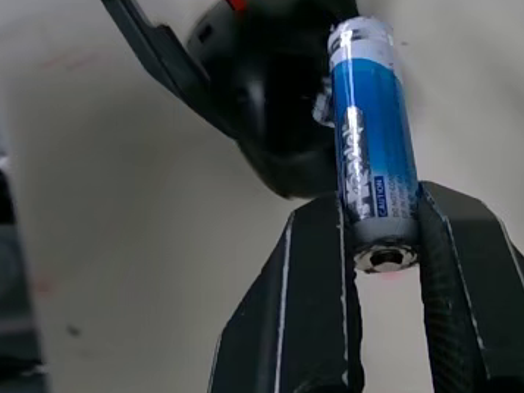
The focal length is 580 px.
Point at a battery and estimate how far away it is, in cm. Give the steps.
Position in the image: (379, 188)
Endpoints: (338, 150), (409, 138)
Apparent span = sqrt((409 - 338)**2 + (150 - 138)**2) = 72 px
Real span ~ 1.2 cm
Depth = focal length * real span / apparent span = 580 * 1.2 / 72 = 9.7 cm
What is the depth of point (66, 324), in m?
0.207
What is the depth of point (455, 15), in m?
0.237
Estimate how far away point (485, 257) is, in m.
0.071
